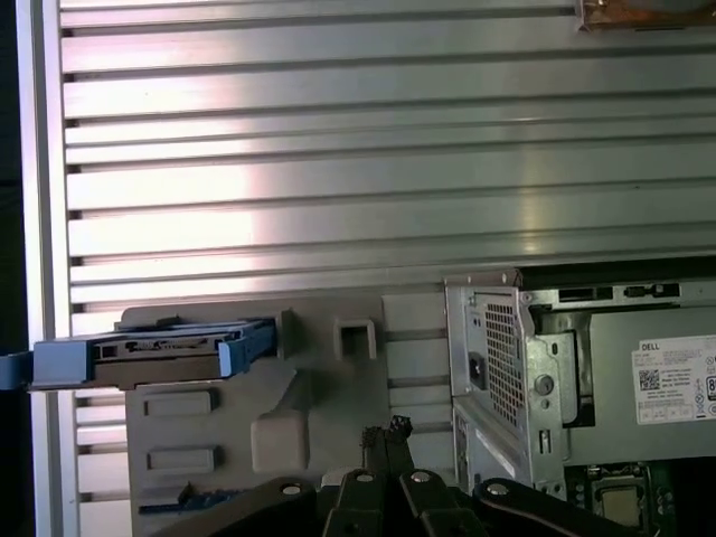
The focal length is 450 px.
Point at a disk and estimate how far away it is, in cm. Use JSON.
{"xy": [157, 351], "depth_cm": 22.1}
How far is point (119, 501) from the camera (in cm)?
36.6
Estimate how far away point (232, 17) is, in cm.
38.1
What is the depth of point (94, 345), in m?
0.222
